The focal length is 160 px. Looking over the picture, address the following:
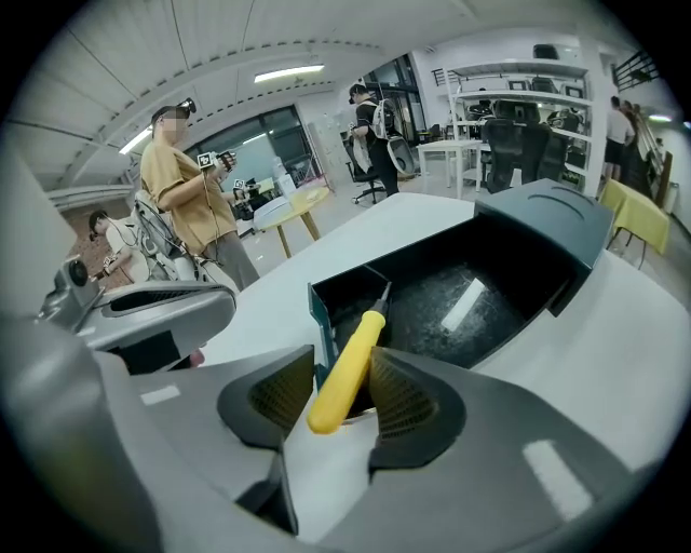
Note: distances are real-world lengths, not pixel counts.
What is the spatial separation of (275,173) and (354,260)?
4.090m

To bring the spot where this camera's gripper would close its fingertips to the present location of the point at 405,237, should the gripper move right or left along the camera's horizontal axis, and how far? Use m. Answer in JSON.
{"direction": "right", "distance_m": 0.116}

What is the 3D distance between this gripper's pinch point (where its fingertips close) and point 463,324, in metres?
0.126

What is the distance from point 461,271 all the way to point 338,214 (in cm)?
262.8

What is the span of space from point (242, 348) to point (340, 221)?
91.69 inches

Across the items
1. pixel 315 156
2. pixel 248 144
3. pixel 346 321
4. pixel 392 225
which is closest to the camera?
pixel 346 321

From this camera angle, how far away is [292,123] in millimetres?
3285

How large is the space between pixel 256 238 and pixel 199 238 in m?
2.795

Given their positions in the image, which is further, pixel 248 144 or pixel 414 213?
pixel 248 144

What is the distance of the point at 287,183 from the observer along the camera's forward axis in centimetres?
343.8

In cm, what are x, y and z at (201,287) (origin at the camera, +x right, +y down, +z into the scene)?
(-10.0, 1.3, 9.2)

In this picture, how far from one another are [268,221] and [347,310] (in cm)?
89.2

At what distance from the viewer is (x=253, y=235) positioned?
3354 millimetres

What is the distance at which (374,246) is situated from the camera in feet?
0.937

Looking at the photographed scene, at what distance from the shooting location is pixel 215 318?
0.083 metres

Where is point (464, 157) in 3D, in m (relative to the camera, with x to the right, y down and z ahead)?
(2.126, -1.986, 2.135)

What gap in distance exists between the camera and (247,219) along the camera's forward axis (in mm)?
3389

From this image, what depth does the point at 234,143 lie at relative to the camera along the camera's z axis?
9.437 ft

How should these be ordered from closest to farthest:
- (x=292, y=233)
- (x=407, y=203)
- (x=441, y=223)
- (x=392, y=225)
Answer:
(x=441, y=223)
(x=392, y=225)
(x=407, y=203)
(x=292, y=233)

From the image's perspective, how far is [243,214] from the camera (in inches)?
132.44

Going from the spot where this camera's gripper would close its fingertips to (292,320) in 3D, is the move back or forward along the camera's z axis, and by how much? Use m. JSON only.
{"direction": "forward", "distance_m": 0.119}

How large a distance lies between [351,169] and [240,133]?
3066 millimetres

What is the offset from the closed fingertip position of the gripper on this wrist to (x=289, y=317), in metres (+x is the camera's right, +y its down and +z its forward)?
(-0.074, 0.018, 0.125)

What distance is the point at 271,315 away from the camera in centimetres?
24.5

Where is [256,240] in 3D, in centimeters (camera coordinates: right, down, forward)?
(-179.9, -60.3, 307.9)

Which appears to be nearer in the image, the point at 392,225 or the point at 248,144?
the point at 392,225

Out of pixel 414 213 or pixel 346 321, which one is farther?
pixel 414 213
